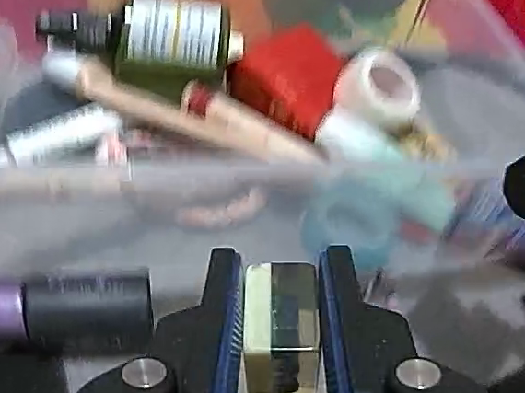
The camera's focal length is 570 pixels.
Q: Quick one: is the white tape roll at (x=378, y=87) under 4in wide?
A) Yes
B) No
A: A)
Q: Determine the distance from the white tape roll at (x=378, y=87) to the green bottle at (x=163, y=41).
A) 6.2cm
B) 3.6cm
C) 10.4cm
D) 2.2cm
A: C)
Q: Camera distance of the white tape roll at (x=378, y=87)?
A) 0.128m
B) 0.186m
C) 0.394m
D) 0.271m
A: D)
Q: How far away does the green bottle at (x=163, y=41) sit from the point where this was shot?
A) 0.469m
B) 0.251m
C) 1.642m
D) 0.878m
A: B)
